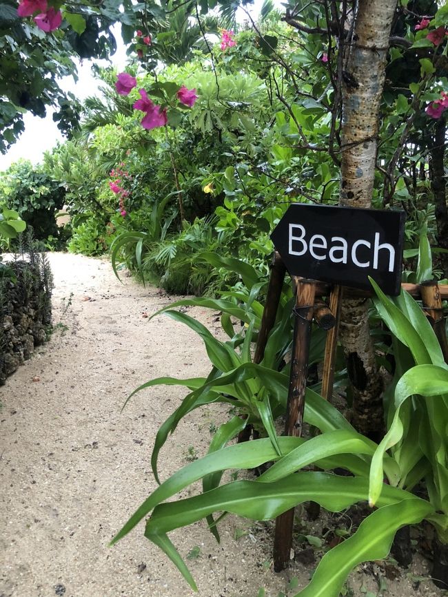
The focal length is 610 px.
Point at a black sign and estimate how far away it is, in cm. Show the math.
Pixel: (342, 244)
Edges: (272, 233), (402, 255)
Size in the image = √((402 − 272)² + (255 − 233)²) = 132 px
Actual size ≈ 31.3 cm
Depth = focal length × actual size / size in the image = 610 × 31.3 / 132 = 144.6 cm
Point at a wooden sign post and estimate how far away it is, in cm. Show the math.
Pixel: (333, 264)
Edges: (275, 570), (347, 209)
Size in the image = √((347 − 275)² + (570 − 209)²) = 368 px
Actual size ≈ 89.0 cm
Depth = focal length × actual size / size in the image = 610 × 89.0 / 368 = 147.5 cm
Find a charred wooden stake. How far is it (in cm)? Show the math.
Pixel: (294, 403)
Edges: (280, 571), (304, 279)
Size in the image = √((304 − 280)² + (571 − 279)²) = 293 px
Actual size ≈ 71.3 cm
Depth = focal length × actual size / size in the image = 610 × 71.3 / 293 = 148.4 cm
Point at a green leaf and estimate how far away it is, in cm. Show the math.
Pixel: (272, 498)
Edges: (152, 512), (427, 502)
Size in the image = √((427 − 152)² + (512 − 502)²) = 275 px
Actual size ≈ 60.7 cm
Depth = focal length × actual size / size in the image = 610 × 60.7 / 275 = 134.6 cm
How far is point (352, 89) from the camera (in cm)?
147.4
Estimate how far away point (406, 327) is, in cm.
145.0
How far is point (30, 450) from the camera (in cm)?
217.1
